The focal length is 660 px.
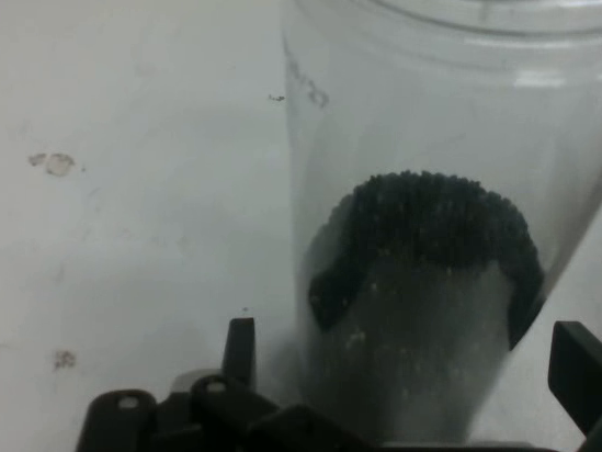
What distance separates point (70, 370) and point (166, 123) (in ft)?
0.40

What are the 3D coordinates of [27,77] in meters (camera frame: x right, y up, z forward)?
(-0.134, 0.073, 0.326)

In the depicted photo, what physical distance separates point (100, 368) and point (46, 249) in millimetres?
60

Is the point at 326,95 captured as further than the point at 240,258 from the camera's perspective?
Yes

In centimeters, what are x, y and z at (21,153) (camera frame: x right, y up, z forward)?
(-12.5, 3.3, 29.7)

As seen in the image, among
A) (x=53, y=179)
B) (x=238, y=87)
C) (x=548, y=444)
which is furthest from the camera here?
(x=238, y=87)

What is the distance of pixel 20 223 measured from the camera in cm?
27.4

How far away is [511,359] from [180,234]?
13.5 cm

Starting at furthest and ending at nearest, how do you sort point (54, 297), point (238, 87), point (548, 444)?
point (238, 87), point (54, 297), point (548, 444)

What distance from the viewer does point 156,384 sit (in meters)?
0.23

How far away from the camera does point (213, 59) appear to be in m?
0.33

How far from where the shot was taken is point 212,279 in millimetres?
258

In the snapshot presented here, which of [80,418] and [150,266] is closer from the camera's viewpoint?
[80,418]

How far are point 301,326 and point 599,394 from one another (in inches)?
4.41

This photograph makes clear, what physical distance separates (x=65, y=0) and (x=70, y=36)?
0.03 metres

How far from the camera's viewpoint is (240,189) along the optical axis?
0.28 meters

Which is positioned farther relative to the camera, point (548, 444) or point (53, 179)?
point (53, 179)

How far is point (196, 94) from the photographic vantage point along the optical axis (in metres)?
0.32

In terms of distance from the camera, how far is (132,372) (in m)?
0.23

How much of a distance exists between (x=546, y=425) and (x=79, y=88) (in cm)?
25.0

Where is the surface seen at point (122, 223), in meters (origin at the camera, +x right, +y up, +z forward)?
(-0.074, 0.001, 0.274)

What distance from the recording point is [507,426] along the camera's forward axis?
0.733 feet

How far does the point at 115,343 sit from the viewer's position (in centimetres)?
24.2
